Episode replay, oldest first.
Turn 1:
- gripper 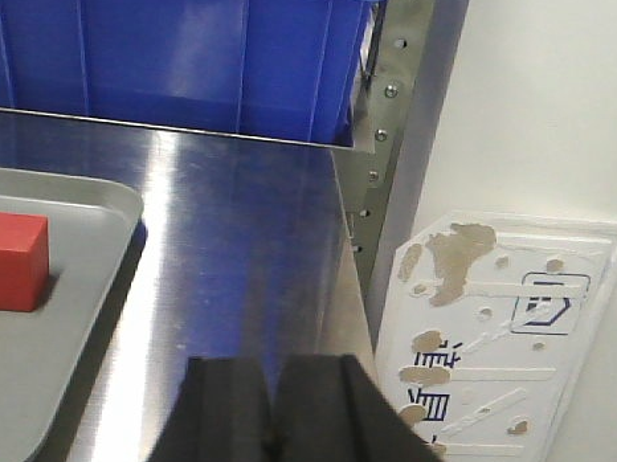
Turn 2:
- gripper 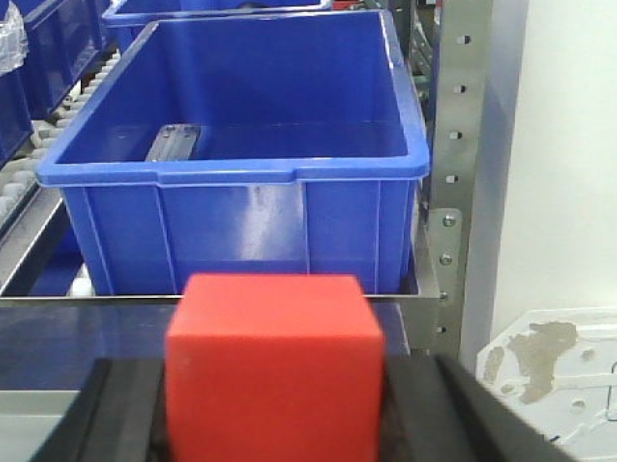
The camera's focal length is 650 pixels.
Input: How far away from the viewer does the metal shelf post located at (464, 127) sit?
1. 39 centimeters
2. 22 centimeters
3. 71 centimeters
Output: 3.
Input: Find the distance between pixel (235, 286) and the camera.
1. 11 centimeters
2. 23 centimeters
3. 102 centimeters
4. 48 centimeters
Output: 1.
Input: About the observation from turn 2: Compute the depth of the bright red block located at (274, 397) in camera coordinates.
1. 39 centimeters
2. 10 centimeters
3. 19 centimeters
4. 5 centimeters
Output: 2.
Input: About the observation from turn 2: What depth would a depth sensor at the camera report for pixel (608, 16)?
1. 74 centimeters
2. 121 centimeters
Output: 1.
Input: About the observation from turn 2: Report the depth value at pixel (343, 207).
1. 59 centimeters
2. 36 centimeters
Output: 1.
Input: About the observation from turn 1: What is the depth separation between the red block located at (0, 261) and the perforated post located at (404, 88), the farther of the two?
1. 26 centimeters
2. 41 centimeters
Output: 2.
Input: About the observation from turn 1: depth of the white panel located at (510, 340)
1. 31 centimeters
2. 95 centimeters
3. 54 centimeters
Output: 2.
